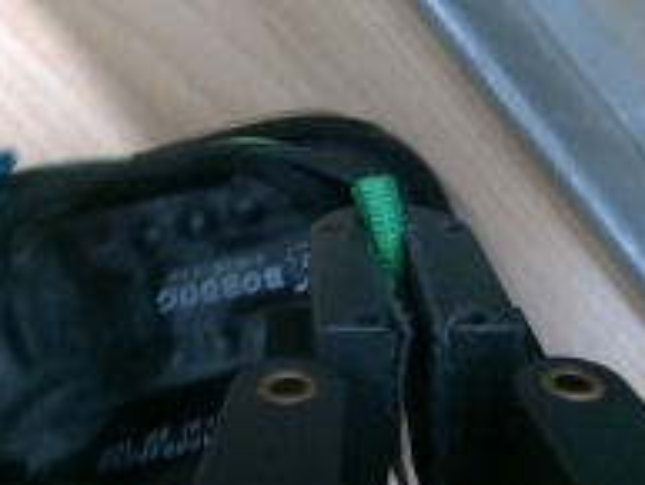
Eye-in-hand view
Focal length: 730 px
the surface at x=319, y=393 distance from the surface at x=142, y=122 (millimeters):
145
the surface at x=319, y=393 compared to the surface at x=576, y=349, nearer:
surface at x=319, y=393
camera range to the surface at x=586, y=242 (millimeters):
209
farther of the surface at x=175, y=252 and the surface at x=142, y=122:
surface at x=142, y=122
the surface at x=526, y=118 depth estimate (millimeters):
206
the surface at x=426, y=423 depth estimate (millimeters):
80
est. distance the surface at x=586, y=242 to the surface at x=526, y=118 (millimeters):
40
